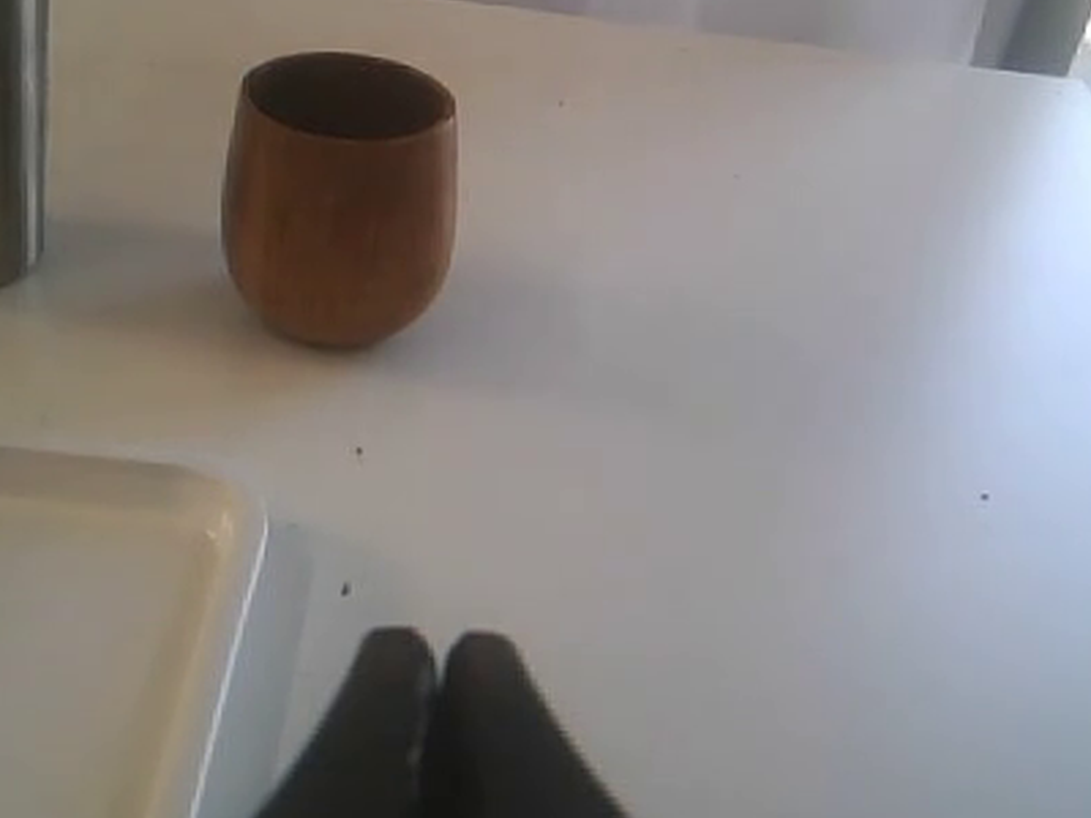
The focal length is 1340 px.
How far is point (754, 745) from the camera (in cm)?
32.0
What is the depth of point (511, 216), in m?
0.532
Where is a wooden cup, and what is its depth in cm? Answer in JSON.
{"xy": [339, 189], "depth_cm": 39.4}
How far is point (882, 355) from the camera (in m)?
0.468
